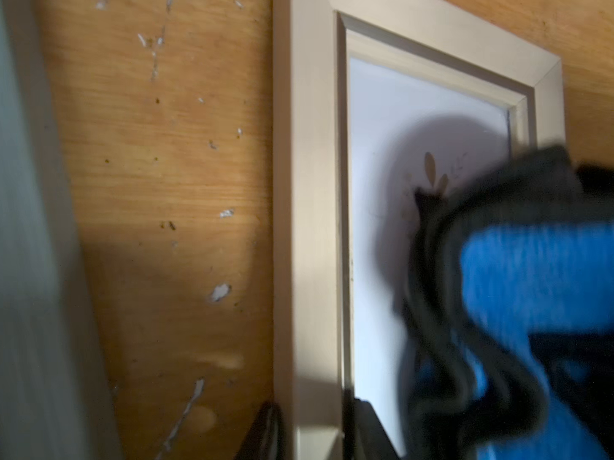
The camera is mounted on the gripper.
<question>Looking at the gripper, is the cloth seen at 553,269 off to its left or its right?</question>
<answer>right</answer>
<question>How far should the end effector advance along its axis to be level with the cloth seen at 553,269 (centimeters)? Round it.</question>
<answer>2 cm</answer>
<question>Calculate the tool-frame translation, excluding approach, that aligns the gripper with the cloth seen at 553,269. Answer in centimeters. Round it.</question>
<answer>right by 8 cm, up by 4 cm</answer>
